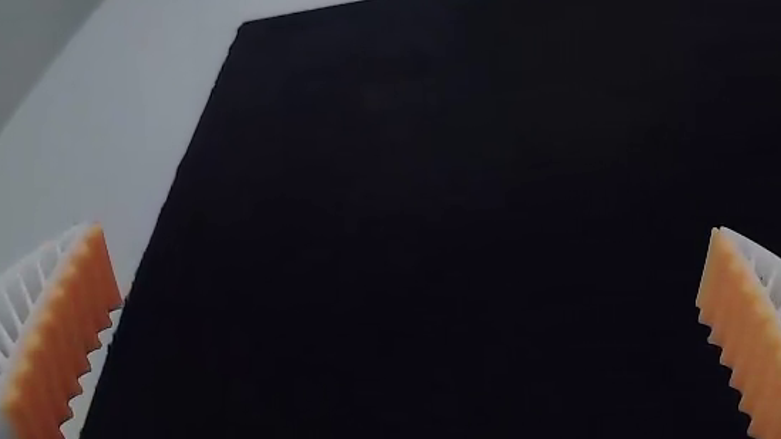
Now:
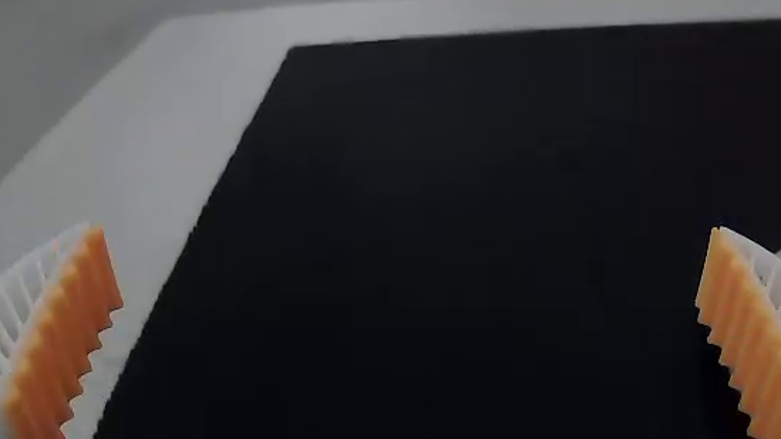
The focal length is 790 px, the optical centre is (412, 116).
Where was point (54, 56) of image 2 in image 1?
[41, 13]
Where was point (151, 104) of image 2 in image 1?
[78, 126]
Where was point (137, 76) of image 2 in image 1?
[68, 82]
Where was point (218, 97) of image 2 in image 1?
[153, 108]
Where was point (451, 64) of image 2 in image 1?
[435, 37]
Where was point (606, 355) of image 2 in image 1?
out of view
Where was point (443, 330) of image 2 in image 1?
out of view
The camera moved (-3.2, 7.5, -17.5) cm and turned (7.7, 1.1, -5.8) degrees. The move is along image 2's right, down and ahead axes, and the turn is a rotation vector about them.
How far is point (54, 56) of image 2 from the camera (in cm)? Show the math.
Match in image 1: (41, 13)
Lens distortion: too large to triangulate
Estimated depth ~ 367.0 cm
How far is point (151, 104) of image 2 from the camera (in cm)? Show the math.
Match in image 1: (78, 126)
Lens distortion: too large to triangulate
Estimated depth ~ 80.1 cm
